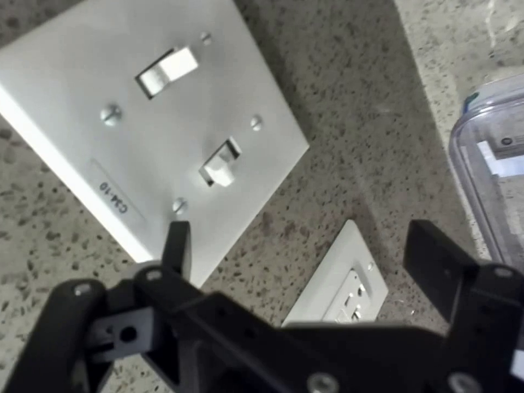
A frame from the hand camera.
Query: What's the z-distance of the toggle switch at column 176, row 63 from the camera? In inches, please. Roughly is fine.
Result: About 6 in from the camera.
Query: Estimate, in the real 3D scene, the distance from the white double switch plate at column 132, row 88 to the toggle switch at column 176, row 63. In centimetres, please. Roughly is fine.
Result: Around 2 cm, point to point.
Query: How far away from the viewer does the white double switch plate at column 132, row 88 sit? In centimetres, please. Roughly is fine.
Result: 15 cm.
